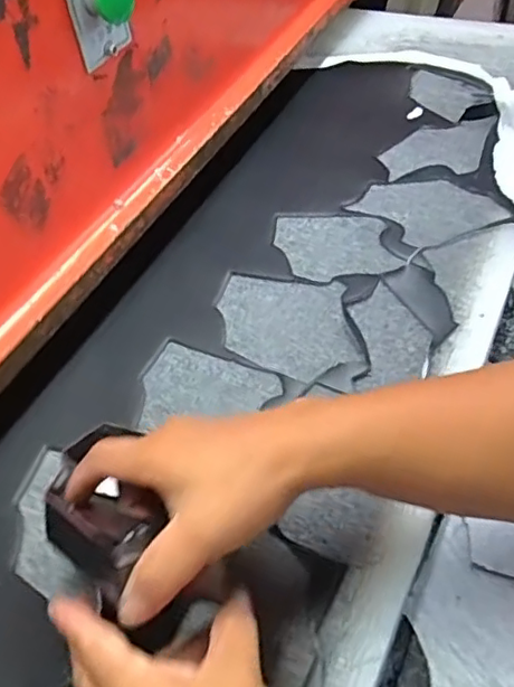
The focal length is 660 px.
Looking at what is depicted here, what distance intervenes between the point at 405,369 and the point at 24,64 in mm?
362

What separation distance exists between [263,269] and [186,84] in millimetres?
189

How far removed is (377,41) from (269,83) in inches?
10.30

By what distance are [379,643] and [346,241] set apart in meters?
0.34

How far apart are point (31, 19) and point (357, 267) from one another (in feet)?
1.11

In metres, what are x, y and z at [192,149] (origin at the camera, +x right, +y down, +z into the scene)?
(-0.064, -0.196, 0.631)

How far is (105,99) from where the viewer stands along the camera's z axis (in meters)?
0.51

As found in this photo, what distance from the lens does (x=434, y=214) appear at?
62.9 centimetres

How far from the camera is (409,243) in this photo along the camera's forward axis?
0.61 meters

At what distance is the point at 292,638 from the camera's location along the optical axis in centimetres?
41.2

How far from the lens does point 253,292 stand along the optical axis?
0.59 m

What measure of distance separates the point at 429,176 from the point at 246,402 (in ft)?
1.08

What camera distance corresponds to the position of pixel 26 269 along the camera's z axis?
504 millimetres

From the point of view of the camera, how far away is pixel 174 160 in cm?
62.0

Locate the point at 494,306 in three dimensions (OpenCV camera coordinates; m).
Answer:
(0.199, -0.036, 0.552)

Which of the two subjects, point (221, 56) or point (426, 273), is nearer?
point (426, 273)

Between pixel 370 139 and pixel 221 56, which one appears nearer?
pixel 370 139

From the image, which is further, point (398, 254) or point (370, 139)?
point (370, 139)

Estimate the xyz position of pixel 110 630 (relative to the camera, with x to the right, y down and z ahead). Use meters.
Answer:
(-0.073, 0.139, 0.353)

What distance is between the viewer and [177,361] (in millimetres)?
546

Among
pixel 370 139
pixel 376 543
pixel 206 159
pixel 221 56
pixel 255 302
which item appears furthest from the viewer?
pixel 221 56

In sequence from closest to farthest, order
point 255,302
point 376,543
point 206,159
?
1. point 376,543
2. point 255,302
3. point 206,159

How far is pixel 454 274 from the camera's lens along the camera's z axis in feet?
1.90
